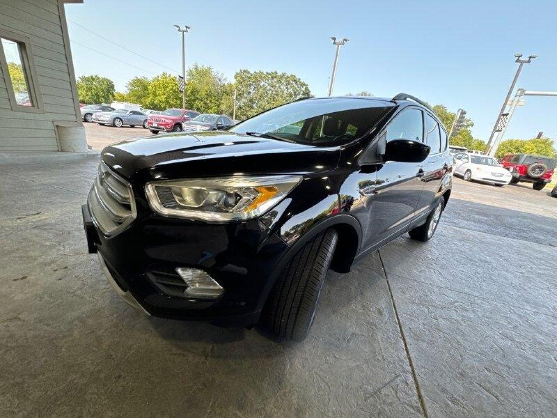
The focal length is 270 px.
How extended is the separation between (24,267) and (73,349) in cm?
107

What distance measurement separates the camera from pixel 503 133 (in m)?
18.3

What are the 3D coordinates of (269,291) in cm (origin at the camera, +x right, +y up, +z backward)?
(-4, -41, -133)

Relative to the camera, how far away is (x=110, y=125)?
17062mm

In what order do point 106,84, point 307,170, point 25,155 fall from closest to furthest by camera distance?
1. point 307,170
2. point 25,155
3. point 106,84

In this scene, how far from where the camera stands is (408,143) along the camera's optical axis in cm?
171

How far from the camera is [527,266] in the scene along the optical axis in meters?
3.31

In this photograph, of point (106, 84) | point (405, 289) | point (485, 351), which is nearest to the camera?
point (485, 351)

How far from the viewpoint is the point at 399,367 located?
158cm

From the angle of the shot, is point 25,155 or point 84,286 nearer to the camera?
point 84,286

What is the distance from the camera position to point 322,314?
1.95 metres

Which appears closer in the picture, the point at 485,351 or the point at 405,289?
the point at 485,351

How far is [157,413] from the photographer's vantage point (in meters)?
1.18

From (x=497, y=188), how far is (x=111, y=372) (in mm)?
15206

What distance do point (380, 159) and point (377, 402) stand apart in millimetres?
1426

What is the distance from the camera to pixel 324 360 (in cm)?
156

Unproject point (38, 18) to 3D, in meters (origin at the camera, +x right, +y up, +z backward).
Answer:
(-5.05, 4.00, -5.59)

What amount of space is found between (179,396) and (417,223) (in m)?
2.76

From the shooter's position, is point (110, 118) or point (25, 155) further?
point (110, 118)

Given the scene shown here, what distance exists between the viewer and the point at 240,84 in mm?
45438

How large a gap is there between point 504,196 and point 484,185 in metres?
3.62

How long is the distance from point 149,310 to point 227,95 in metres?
46.3

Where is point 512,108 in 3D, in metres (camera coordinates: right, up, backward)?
(15.12, 6.47, -17.17)
